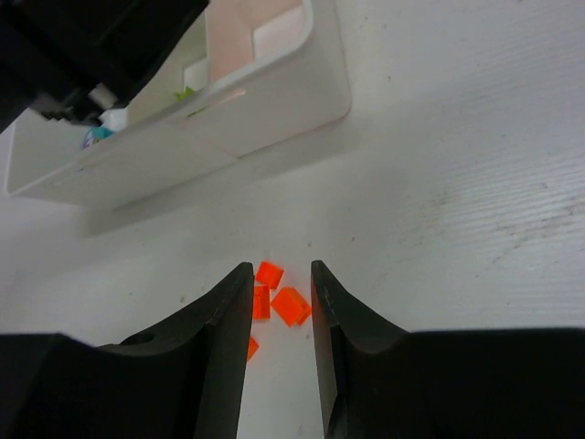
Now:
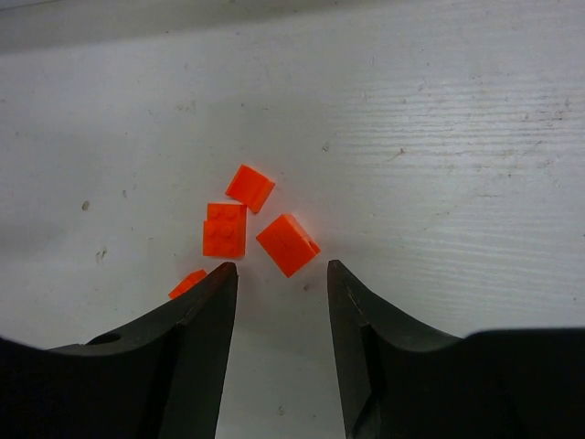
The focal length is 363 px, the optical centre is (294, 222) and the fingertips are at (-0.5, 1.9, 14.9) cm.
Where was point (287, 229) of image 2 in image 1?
[287, 295]
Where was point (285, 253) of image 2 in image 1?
[286, 311]
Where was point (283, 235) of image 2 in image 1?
[285, 299]
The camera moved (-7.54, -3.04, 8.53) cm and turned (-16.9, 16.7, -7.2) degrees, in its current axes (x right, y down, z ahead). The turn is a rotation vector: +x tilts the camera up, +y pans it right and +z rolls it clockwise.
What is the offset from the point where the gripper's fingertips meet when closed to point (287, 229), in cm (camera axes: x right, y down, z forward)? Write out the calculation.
Same point in image 1: (287, 295)
Lens distortion: small
Without the rotation = (287, 295) rotated by (16.9, -16.7, 7.2) degrees = (175, 179)
Parallax in x = 175 - 287 = -112 px
Pixels from centre = 175 - 294 = -119 px
Depth = (focal length * move right - pixels from centre * move ahead) / parallax = (363 * (-7.54) - (-119) * 8.53) / (-112) = (-2737.02 - (-1015.07)) / (-112) = -1721.95 / (-112) = 15.4 cm
Right of the camera = (x - centre x) * depth / focal length = (287 - 294) * 15.4 / 363 = -0.3 cm
Down from the camera = (y - centre y) * depth / focal length = (229 - 222) * 15.4 / 363 = 0.3 cm
Offset = (right, down, depth) - fingertips = (-0.3, 0.3, 15.4) - (-0.5, 1.9, 14.9) = (0.2, -1.6, 0.5) cm
Between the fingers? no
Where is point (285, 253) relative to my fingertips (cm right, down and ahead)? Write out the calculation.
Same point in image 1: (286, 311)
Lens distortion: small
Without the rotation = (286, 311) rotated by (16.9, -16.7, 7.2) degrees = (173, 195)
Parallax in x = 173 - 285 = -112 px
Pixels from centre = 173 - 294 = -121 px
Depth = (focal length * move right - pixels from centre * move ahead) / parallax = (363 * (-7.54) - (-121) * 8.53) / (-112) = (-2737.02 - (-1032.13)) / (-112) = -1704.89 / (-112) = 15.2 cm
Right of the camera = (x - centre x) * depth / focal length = (285 - 294) * 15.2 / 363 = -0.4 cm
Down from the camera = (y - centre y) * depth / focal length = (253 - 222) * 15.2 / 363 = 1.3 cm
Offset = (right, down, depth) - fingertips = (-0.4, 1.3, 15.2) - (-0.5, 1.9, 14.9) = (0.1, -0.6, 0.3) cm
Between the fingers? maybe
